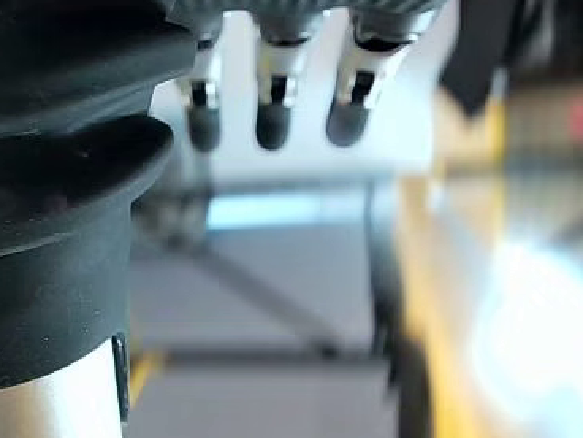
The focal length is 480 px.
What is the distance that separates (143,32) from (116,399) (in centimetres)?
6.9

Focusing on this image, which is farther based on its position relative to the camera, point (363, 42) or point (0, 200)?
point (363, 42)

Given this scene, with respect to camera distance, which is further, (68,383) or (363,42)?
(363,42)

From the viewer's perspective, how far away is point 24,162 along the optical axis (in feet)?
0.183

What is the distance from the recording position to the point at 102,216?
0.216 ft

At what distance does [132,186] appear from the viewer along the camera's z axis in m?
0.065

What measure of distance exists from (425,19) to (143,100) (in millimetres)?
93

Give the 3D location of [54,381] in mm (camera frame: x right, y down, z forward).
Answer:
(-40, 28, 76)

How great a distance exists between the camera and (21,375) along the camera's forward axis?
72 mm

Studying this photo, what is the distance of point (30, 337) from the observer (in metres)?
0.070

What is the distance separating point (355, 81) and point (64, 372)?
14.1cm

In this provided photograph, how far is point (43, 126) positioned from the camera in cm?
5.6

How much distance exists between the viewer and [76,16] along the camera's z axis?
0.052m

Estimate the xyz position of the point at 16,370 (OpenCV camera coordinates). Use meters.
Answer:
(-0.044, 0.025, 0.072)

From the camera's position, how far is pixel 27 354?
0.233 ft

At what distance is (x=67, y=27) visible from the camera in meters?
0.051

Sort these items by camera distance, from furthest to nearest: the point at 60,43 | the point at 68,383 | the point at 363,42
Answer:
1. the point at 363,42
2. the point at 68,383
3. the point at 60,43

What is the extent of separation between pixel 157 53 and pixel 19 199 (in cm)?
2.7

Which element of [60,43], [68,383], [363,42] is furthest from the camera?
[363,42]

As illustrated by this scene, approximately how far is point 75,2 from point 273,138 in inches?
5.91

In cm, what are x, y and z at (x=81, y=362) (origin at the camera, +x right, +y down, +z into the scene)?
(-3.6, 2.5, 7.8)
